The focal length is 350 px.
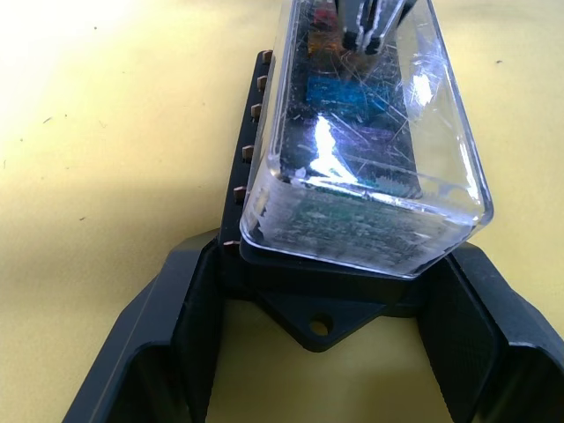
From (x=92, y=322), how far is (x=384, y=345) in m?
0.073

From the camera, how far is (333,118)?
0.066 meters

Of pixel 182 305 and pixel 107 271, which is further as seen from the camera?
pixel 107 271

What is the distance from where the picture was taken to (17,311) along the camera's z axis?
8.7 cm

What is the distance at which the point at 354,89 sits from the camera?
0.234 ft

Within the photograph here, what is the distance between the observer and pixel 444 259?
72 mm

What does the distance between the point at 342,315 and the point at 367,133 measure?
0.129ft

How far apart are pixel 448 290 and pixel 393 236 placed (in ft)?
0.064

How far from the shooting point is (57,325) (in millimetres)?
85

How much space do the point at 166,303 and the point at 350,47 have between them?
6.6cm

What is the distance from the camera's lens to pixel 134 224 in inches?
4.02

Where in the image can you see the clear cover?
(370,131)

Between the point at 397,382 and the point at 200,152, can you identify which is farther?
the point at 200,152

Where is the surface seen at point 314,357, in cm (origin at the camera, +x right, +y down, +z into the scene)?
(0.8, 3.6, 8.4)

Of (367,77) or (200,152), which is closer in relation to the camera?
(367,77)

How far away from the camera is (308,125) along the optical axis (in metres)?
0.064

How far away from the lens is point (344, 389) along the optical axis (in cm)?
8.1

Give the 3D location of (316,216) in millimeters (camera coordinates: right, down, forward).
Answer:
(6, 1, 61)
